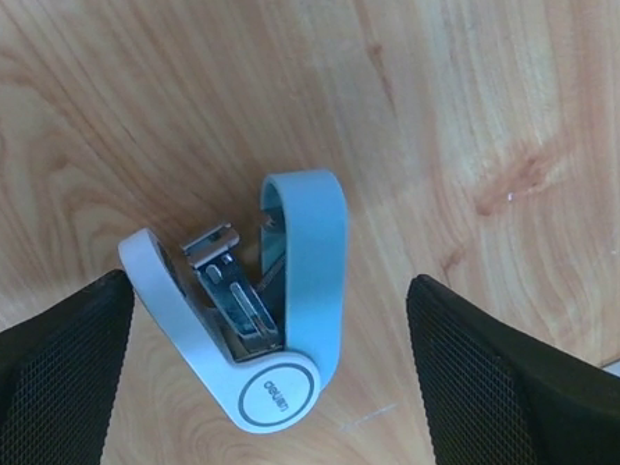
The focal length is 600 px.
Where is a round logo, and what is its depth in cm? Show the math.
Location: (277, 393)
Endpoints: (241, 410), (313, 379)
Apparent size = √((313 − 241)² + (410 − 379)²) = 78 px
Physical size ≈ 2.0 cm
Depth = focal length × physical size ÷ apparent size = 600 × 2.0 ÷ 78 = 15.4 cm
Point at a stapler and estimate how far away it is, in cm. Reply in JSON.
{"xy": [256, 341], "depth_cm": 14.5}
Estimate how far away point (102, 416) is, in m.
0.13
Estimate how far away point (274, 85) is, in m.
0.15
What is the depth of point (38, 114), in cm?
13.3
